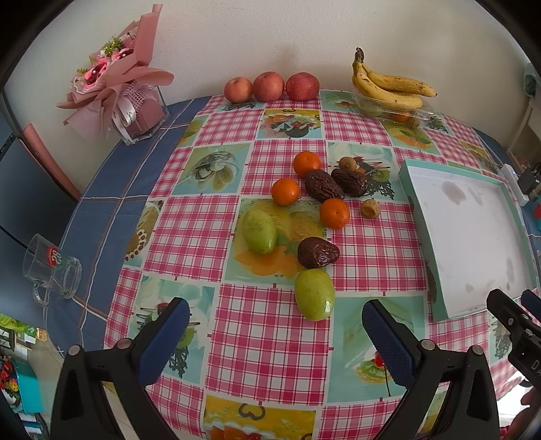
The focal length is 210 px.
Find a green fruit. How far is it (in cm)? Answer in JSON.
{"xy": [314, 287], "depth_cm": 18.1}
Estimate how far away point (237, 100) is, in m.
0.41
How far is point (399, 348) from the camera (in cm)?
6.4
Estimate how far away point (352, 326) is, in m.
0.19
